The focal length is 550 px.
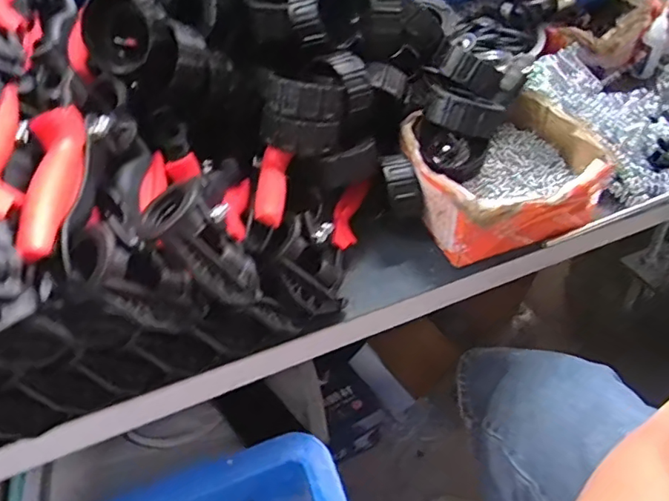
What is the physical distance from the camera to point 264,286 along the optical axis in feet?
1.35

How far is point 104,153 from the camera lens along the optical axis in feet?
1.33

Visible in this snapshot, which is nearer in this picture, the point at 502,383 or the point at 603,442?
the point at 603,442

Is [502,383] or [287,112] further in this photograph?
[502,383]

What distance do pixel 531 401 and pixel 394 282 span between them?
0.17 meters

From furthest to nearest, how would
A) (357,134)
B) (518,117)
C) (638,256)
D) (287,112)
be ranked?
1. (638,256)
2. (518,117)
3. (357,134)
4. (287,112)

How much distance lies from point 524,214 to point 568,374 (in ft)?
0.58

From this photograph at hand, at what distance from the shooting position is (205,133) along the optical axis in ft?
1.61

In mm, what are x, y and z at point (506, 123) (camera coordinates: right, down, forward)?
(174, -129, 560)

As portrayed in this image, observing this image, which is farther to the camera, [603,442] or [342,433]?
[342,433]

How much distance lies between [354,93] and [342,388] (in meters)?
0.61

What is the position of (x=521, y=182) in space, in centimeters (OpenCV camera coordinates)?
(17.7, -6.4, 52.4)

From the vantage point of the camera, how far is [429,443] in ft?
3.23

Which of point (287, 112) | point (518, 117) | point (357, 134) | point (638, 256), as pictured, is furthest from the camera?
point (638, 256)

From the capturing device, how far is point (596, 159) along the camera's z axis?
1.540 feet

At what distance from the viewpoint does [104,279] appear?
305 millimetres

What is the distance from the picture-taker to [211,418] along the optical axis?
2.482 feet

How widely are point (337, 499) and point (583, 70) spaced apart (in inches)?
20.31

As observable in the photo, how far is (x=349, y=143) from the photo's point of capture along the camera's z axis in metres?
0.49

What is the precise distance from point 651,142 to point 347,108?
0.32 metres

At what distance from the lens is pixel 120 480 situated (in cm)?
74.4

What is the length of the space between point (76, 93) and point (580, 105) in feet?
1.52

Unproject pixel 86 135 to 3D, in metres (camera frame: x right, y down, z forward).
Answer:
(-0.171, -0.079, 0.382)
